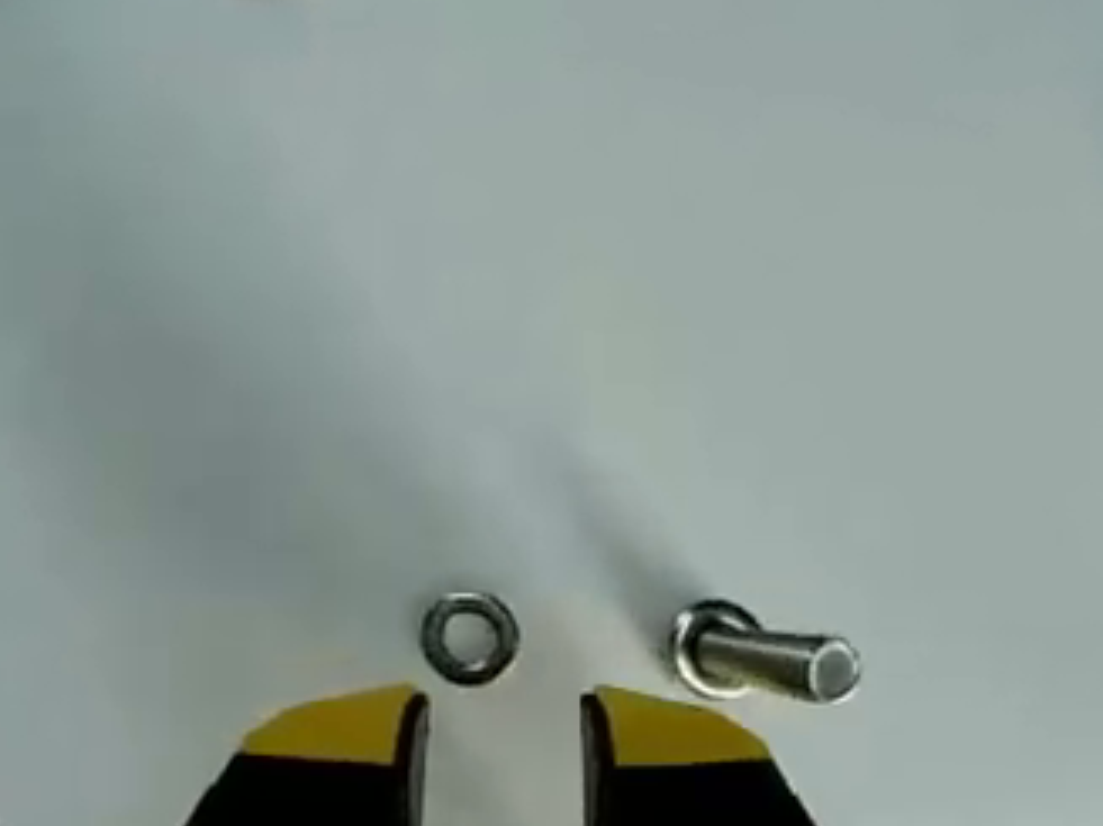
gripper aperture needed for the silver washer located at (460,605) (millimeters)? 19 mm
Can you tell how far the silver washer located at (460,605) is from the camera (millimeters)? 141 mm
